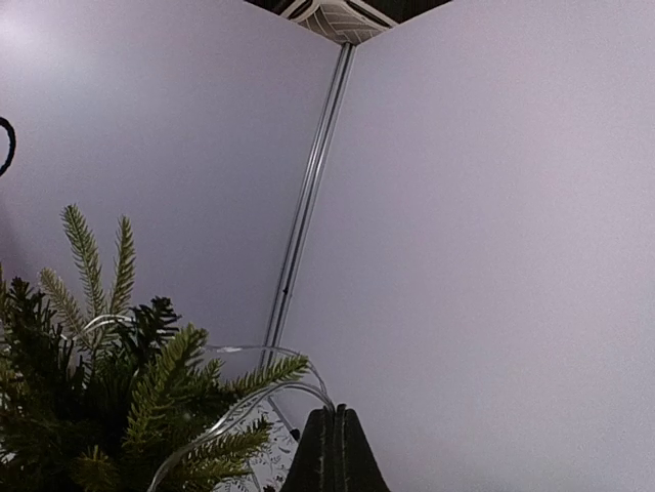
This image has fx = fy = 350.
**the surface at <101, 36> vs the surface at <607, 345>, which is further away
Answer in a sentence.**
Of the two, the surface at <101, 36> and the surface at <607, 345>, the farther is the surface at <101, 36>.

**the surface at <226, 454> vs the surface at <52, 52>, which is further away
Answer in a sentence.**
Of the two, the surface at <226, 454> and the surface at <52, 52>, the farther is the surface at <52, 52>.

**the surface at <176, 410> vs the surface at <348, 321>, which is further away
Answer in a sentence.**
Of the two, the surface at <176, 410> and the surface at <348, 321>, the farther is the surface at <348, 321>.

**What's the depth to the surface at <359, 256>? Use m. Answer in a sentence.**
Looking through the camera, the surface at <359, 256> is about 0.656 meters away.

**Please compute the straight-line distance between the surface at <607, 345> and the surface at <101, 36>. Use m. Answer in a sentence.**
The distance separating the surface at <607, 345> and the surface at <101, 36> is roughly 0.984 meters.

